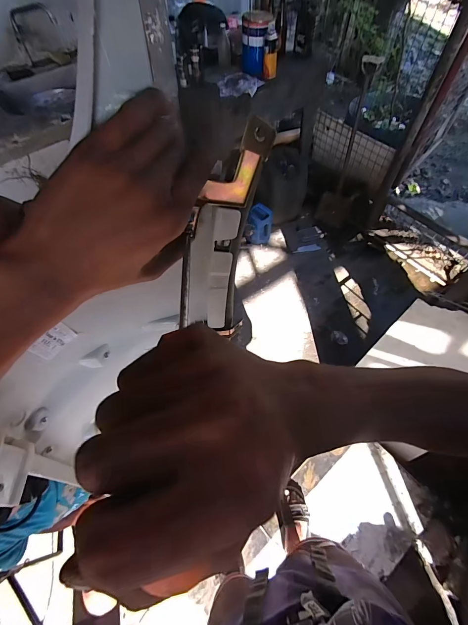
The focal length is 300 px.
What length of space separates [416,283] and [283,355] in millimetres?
979

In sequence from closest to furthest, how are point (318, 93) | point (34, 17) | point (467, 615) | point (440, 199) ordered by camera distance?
1. point (467, 615)
2. point (34, 17)
3. point (318, 93)
4. point (440, 199)

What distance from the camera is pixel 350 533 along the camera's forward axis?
1198mm

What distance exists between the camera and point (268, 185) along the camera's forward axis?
1710 mm

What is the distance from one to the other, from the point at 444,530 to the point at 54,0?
8.995 ft

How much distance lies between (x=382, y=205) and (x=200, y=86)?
48.00 inches

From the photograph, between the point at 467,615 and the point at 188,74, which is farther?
the point at 188,74

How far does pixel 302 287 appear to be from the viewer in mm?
1881

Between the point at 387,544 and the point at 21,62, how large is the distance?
2629mm

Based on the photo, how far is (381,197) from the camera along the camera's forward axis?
1798 mm

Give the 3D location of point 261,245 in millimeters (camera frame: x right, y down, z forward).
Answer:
(178, -432, 1948)

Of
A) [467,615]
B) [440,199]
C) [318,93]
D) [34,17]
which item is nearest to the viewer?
[467,615]

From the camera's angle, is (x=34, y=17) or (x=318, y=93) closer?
(x=34, y=17)

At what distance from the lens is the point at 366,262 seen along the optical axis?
199.3 cm

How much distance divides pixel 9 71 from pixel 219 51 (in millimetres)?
997

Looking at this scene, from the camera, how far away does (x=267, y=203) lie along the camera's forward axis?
5.842ft

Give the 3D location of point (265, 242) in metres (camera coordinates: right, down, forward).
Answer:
(0.206, -0.449, 1.938)

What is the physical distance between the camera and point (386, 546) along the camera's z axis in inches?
46.03

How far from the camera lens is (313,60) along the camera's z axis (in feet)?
5.18

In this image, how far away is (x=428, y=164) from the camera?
7.024 feet

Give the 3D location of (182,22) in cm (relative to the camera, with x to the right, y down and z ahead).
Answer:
(-23.7, -133.0, 137.6)

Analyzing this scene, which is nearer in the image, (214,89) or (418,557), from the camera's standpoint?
(418,557)

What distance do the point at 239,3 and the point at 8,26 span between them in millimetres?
1185
